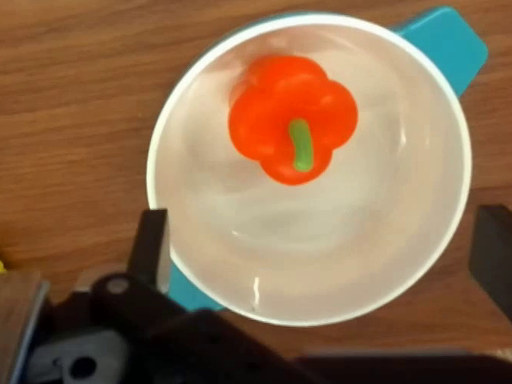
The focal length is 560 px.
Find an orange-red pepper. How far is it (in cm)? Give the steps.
Pixel: (292, 109)
Opposite edges: (242, 79), (332, 151)
Span in the image = sqrt((332 - 242)^2 + (151 - 79)^2) = 115 px
Real span ≈ 5.0 cm
Depth = focal length * real span / span in the image = 560 * 5.0 / 115 = 24.3 cm
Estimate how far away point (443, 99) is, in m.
0.209
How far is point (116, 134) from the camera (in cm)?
28.5
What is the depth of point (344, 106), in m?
0.229
